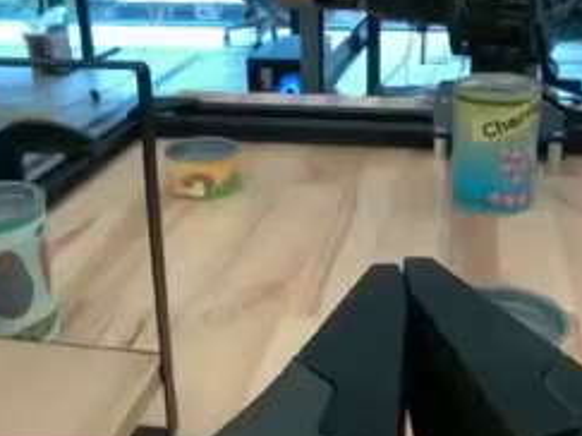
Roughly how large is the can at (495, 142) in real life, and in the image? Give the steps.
Real span ~ 10.6 cm
Endpoints: (493, 212), (497, 76)
Span in the image = sqrt((497 - 493)**2 + (212 - 76)**2) = 136 px
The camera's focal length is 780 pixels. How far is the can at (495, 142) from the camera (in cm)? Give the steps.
Distance from the camera = focal length * real span / span in the image = 780 * 10.6 / 136 = 60.8 cm
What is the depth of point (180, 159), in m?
0.652
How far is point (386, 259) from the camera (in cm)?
53.8
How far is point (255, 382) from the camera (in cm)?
40.8
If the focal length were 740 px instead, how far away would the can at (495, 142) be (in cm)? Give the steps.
Distance from the camera = focal length * real span / span in the image = 740 * 10.6 / 136 = 57.7 cm
